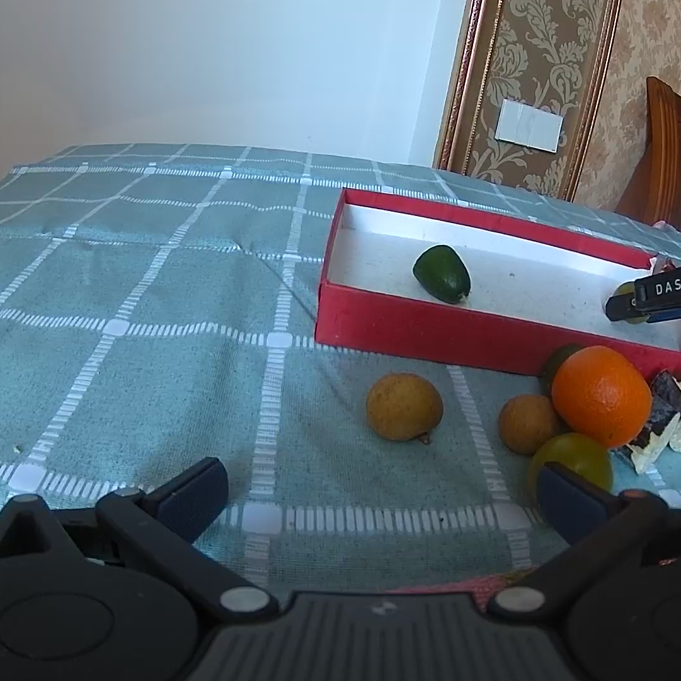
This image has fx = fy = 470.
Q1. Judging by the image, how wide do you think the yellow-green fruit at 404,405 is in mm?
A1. It measures about 30 mm.

